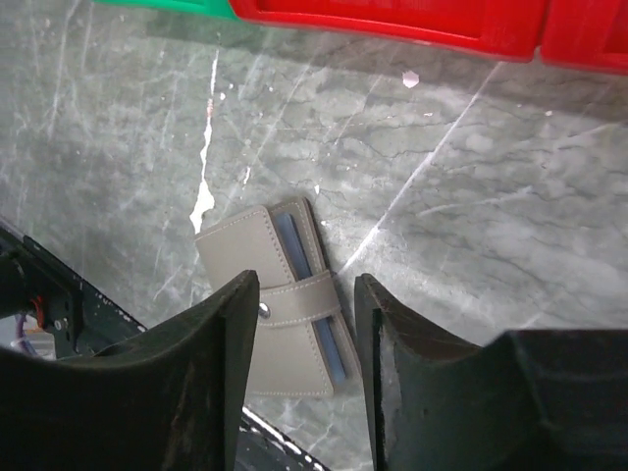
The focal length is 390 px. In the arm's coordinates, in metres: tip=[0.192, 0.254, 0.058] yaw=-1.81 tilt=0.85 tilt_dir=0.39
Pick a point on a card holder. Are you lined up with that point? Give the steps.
Card holder: at (290, 362)
Spot straight below the gripper: (371, 248)
Error right in the picture ≈ -0.037 m
Error up in the picture ≈ -0.066 m
Picture right, in the arm's axes = (cos(yaw), sin(yaw)) = (cos(-1.81), sin(-1.81)) = (-0.237, -0.972)
Picture up, in the arm's axes = (-sin(yaw), cos(yaw)) = (0.972, -0.237)
Move = error right × picture right + error up × picture up = -0.037 × (-0.237, -0.972) + (-0.066) × (0.972, -0.237) = (-0.055, 0.052) m
New position = tip + move = (0.192, 0.254) + (-0.055, 0.052) = (0.137, 0.306) m
Length of the move = √((-0.055)² + 0.052²) = 0.076 m
Lined up (within 0.02 m)? 0.076 ≥ 0.02, so no
